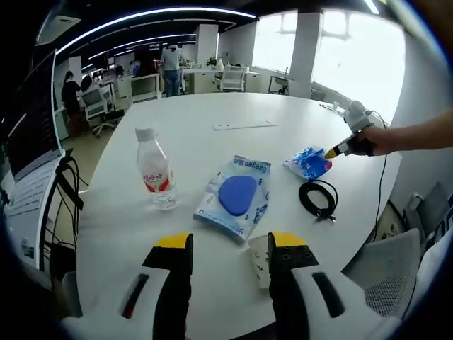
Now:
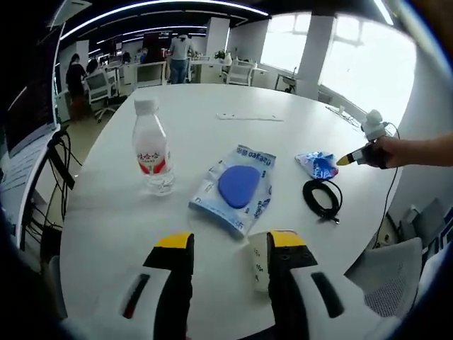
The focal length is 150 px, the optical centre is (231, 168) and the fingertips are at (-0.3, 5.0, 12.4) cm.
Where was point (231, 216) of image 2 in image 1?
[232, 224]
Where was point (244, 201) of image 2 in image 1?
[243, 209]
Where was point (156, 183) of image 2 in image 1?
[161, 200]
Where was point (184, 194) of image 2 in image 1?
[188, 207]
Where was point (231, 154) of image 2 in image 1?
[228, 165]
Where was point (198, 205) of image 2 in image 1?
[202, 216]
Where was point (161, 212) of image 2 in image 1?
[168, 225]
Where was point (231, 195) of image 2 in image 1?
[231, 204]
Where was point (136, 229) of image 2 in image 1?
[145, 242]
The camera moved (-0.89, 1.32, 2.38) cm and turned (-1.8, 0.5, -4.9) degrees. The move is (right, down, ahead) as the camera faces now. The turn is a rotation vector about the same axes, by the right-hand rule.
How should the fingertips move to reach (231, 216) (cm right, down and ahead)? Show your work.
In image 1: (232, 224)
Lens distortion: small
Corrected for the turn = (232, 224) rotated by (1.8, -0.5, 4.9) degrees = (226, 219)
Disparity in x = 226 − 231 = -5 px, too small to triangulate
Estimated depth ≈ 23.8 cm
Right of the camera ≈ 0.1 cm
Down from the camera ≈ 7.9 cm
From the fingertips = (right, down, depth) − fingertips = (0.1, 7.9, 23.8) − (-0.3, 5.0, 12.4) = (0.4, 2.9, 11.4) cm
Between the fingers? no
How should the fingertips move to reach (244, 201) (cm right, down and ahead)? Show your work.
In image 1: (243, 209)
Lens distortion: small
Corrected for the turn = (243, 209) rotated by (1.8, -0.5, 4.9) degrees = (238, 205)
Disparity in x = 238 − 244 = -6 px, too small to triangulate
Estimated depth ≈ 26.4 cm
Right of the camera = (x − centre x) × depth / focal length = (244 − 231) × 26.4 / 150 = 2.3 cm
Down from the camera = (y − centre y) × depth / focal length = (201 − 168) × 26.4 / 150 = 5.8 cm
From the fingertips = (right, down, depth) − fingertips = (2.3, 5.8, 26.4) − (-0.3, 5.0, 12.4) = (2.6, 0.8, 14.0) cm
Between the fingers? no
